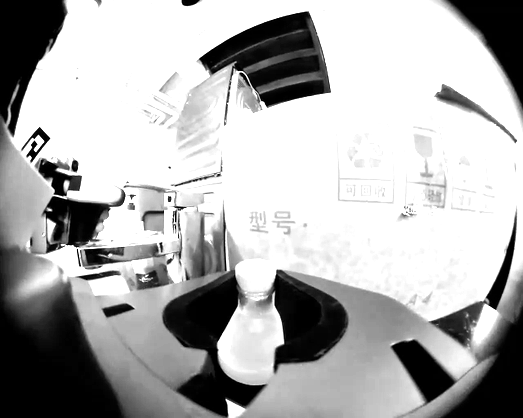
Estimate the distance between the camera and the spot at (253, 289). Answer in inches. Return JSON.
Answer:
{"value_in": 3.2}
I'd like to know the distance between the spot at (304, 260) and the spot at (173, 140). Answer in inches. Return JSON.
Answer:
{"value_in": 108.4}
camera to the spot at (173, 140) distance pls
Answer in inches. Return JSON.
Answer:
{"value_in": 72.8}
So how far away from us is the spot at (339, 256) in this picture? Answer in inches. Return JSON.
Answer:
{"value_in": 3.8}
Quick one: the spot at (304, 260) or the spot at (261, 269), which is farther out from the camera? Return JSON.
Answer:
{"value": "spot at (304, 260)"}
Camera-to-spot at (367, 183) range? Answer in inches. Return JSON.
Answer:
{"value_in": 3.1}
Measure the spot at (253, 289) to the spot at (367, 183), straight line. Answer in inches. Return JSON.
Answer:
{"value_in": 4.7}
